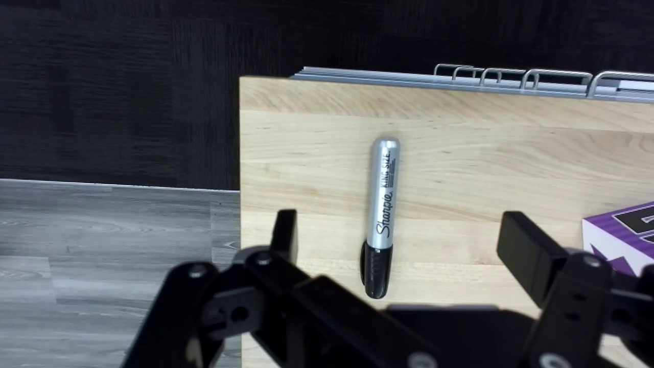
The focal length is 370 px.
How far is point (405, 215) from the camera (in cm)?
32.2
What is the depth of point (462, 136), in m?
0.303
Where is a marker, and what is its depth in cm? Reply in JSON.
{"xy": [382, 192], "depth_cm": 29.3}
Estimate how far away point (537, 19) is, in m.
1.063
